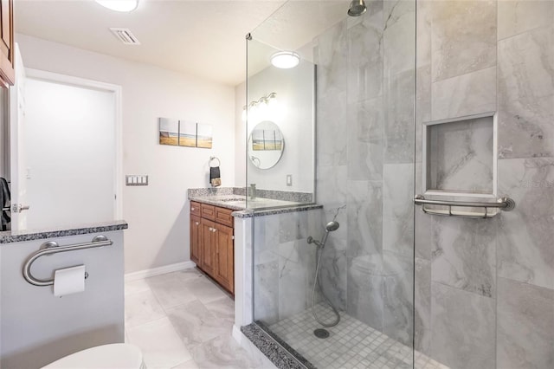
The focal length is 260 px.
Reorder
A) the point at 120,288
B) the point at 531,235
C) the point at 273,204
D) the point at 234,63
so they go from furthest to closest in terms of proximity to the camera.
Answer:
the point at 234,63
the point at 273,204
the point at 120,288
the point at 531,235

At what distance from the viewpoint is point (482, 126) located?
1392 mm

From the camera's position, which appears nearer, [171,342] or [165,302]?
[171,342]

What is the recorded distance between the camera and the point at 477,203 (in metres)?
1.34

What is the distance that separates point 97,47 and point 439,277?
3514 millimetres

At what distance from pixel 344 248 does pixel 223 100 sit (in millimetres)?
2578

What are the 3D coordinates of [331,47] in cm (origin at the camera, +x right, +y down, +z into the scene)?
(44, -110, 207)

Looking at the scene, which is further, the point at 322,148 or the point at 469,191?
the point at 322,148

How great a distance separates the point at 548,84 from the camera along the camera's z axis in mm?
1164

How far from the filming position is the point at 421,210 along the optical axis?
1.61m

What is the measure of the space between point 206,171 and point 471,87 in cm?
286

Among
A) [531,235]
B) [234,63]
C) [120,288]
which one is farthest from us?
[234,63]

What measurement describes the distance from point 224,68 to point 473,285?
303cm

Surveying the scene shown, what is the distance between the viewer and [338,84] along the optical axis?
2021 millimetres

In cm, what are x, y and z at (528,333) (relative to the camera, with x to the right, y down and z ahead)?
(120, 71, 123)

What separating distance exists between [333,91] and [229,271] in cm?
184

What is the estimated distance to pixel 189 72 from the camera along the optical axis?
10.4ft

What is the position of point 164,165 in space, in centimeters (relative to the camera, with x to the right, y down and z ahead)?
(-135, -22, 311)

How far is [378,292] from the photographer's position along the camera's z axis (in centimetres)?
177

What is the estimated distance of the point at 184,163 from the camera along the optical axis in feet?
10.6

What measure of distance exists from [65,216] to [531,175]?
4553 mm

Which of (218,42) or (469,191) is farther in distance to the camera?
(218,42)

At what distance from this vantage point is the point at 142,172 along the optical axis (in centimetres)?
296
